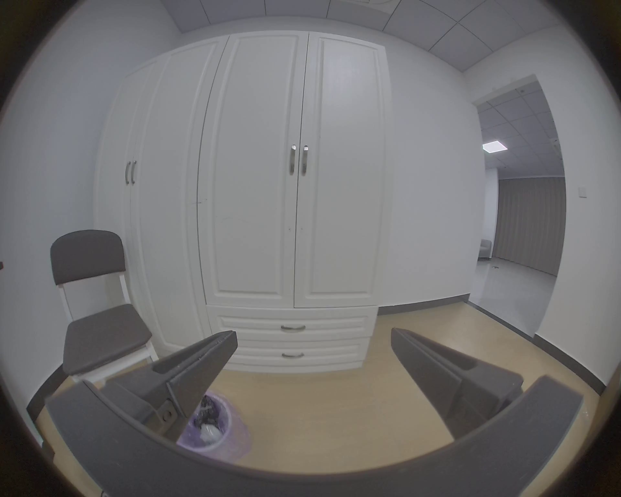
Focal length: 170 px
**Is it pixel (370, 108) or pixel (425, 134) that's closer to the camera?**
pixel (370, 108)

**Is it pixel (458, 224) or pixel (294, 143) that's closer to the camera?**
pixel (294, 143)

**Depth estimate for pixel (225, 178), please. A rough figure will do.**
57 centimetres

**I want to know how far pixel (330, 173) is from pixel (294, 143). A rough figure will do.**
18 centimetres

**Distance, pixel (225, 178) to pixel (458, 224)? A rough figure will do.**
192 centimetres

